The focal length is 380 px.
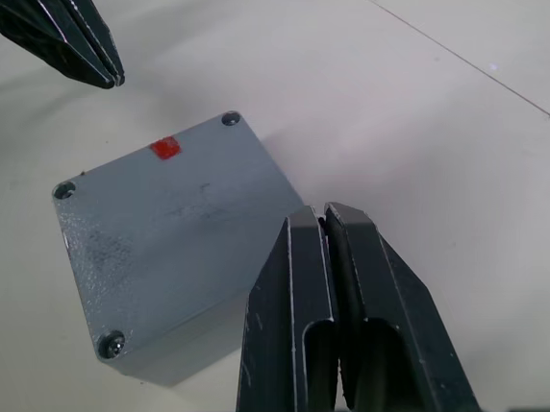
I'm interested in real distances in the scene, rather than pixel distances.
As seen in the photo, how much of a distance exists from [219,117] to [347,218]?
0.085 metres

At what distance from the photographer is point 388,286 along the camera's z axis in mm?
64

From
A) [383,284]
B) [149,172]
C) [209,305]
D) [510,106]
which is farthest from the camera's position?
[510,106]

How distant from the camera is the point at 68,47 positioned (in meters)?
0.126

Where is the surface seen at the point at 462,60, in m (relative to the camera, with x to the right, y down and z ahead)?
(0.123, -0.095, 0.240)

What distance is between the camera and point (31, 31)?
0.425ft

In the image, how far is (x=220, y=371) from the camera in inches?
5.70

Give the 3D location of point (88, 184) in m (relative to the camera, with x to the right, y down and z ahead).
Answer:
(-0.065, -0.007, 0.133)

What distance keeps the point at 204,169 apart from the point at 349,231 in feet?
0.239

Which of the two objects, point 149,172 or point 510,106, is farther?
point 510,106

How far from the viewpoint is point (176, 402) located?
0.139 m

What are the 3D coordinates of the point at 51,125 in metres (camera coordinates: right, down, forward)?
(-0.135, -0.049, 0.230)

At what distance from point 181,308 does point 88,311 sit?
0.027 meters

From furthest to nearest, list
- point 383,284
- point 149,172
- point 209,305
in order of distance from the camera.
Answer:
point 149,172, point 209,305, point 383,284

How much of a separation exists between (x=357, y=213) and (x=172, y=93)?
186 mm

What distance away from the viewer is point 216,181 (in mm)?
130

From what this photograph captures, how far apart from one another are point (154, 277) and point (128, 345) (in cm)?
2.0

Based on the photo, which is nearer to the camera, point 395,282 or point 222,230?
point 395,282

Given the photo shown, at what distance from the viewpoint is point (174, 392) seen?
0.141m

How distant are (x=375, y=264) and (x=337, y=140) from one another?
0.481 ft

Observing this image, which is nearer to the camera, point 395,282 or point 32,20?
point 395,282

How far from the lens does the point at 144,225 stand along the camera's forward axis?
4.83 inches

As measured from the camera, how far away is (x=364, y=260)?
68 mm
